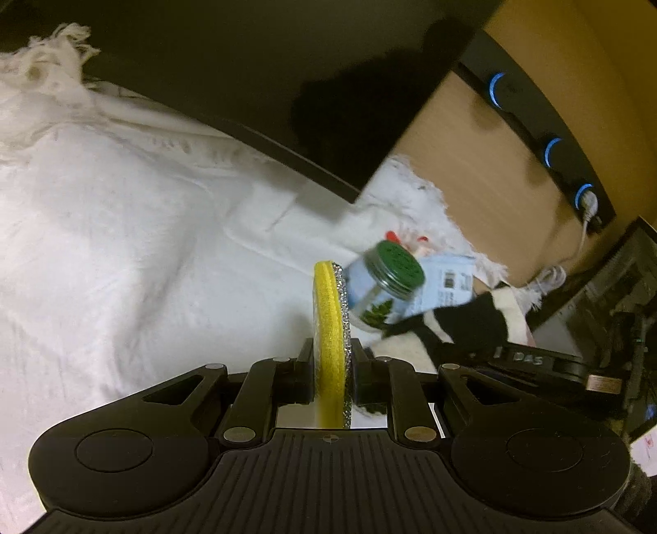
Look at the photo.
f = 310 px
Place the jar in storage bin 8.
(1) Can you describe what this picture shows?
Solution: A black gripper holds a yellow and silvery sponge-like pad upright over a rumpled white cloth, with a green-lidded jar, a black-and-white striped fabric item, a dark panel and a black strip with blue lights nearby.
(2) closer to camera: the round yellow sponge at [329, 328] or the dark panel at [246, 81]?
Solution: The round yellow sponge
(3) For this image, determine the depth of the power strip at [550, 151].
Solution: Around 384mm
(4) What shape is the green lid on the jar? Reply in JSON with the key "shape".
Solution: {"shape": "round"}
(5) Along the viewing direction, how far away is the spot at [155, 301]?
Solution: Around 195mm
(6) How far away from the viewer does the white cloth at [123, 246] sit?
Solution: Around 183mm
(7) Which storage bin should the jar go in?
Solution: Storage bin 8
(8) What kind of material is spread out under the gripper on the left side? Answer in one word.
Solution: Cloth
